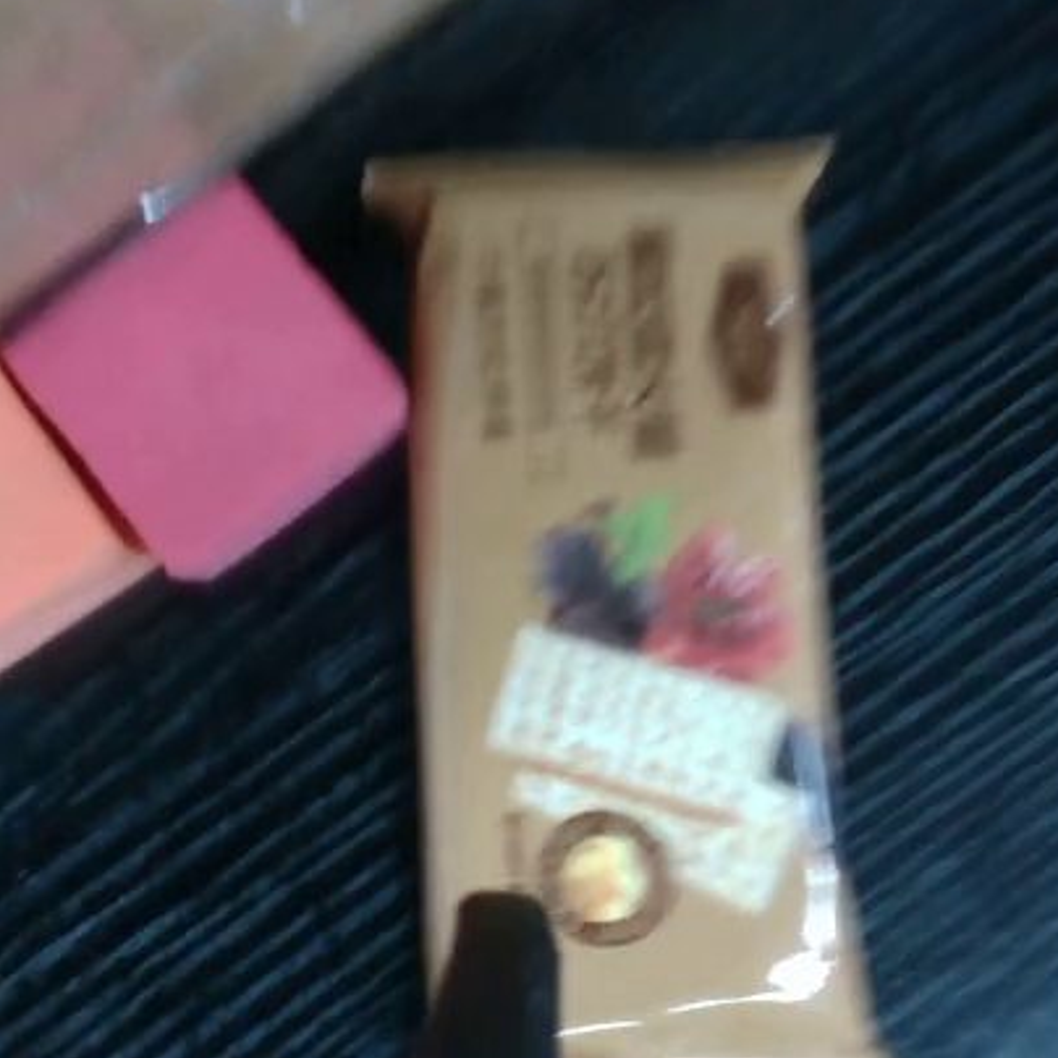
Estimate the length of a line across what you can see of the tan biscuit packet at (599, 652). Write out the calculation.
True size ≈ 5.3 cm
Edge pixels: (420, 667), (825, 635)
Size in the image = √((825 − 420)² + (667 − 635)²) = 406 px
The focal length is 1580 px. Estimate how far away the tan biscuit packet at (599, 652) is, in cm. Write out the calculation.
Distance from the camera = focal length × true size / size in the image = 1580 × 5.3 / 406 = 20.6 cm
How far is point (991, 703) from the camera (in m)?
0.219
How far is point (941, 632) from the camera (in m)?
0.220
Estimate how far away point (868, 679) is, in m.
0.220
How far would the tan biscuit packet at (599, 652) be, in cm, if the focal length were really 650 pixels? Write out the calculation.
Distance from the camera = focal length × true size / size in the image = 650 × 5.3 / 406 = 8.5 cm
